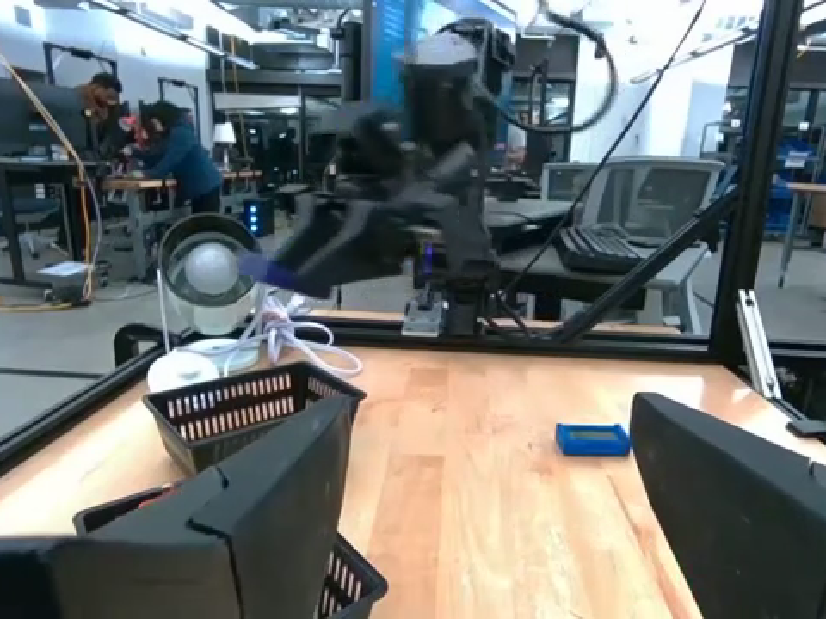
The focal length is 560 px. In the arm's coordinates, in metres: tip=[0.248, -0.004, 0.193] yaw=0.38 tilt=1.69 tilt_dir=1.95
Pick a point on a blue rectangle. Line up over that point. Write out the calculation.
Blue rectangle: pixel (594, 437)
Where the gripper would land: below the image
Gap right in the image ≈ 0.142 m
Gap up in the image ≈ 0.376 m
Image right, in the arm's axes = (cos(yaw), sin(yaw)) = (cos(0.38), sin(0.38)) = (0.929, 0.371)
Image up, in the arm's axes = (-sin(yaw), cos(yaw)) = (-0.371, 0.929)
Move = gap right * image right + gap up * image up = 0.142 * (0.929, 0.371) + 0.376 * (-0.371, 0.929) = (-0.008, 0.402) m
Target = tip + move = (0.248, -0.004) + (-0.008, 0.402) = (0.240, 0.398) m
Distance to move = sqrt((-0.008)^2 + 0.402^2) = 0.402 m
Lined up already (within 0.02 m)? 0.402 >= 0.02, so no
